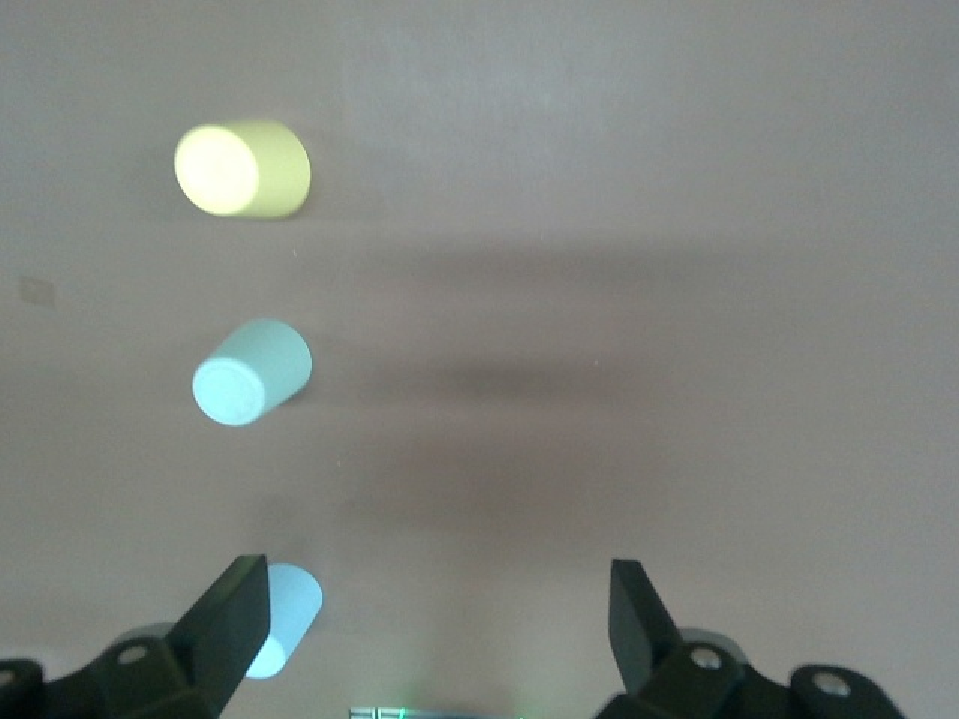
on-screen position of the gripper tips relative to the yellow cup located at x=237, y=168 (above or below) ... below
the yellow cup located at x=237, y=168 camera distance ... 0.384 m
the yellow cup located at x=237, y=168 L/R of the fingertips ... left
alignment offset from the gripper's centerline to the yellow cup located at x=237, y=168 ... 0.150 m to the left and 0.162 m up
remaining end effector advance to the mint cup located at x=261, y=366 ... 0.286 m
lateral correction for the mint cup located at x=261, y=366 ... 0.157 m to the left
